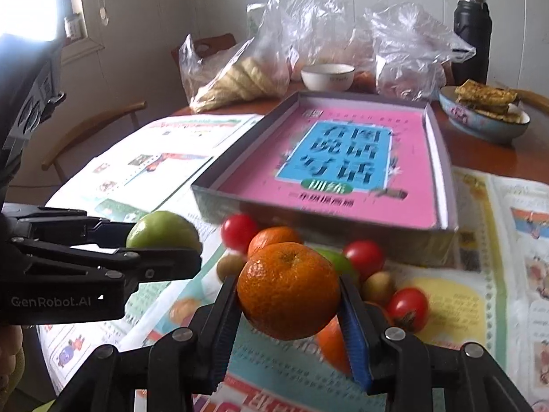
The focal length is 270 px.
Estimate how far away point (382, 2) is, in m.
0.861
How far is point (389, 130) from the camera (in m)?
0.363
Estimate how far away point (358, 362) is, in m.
0.073
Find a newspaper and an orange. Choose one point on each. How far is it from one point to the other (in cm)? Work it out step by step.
Newspaper: at (513, 292), depth ≈ 15.7 cm
Orange: at (286, 286), depth ≈ 9.9 cm
Gap in the image plane ≈ 18.5 cm
Depth gap = 15.7 - 9.9 = 5.8 cm
Total distance = sqrt(gap in the image plane^2 + depth gap^2) = sqrt(18.5^2 + 5.8^2) = 19.4 cm
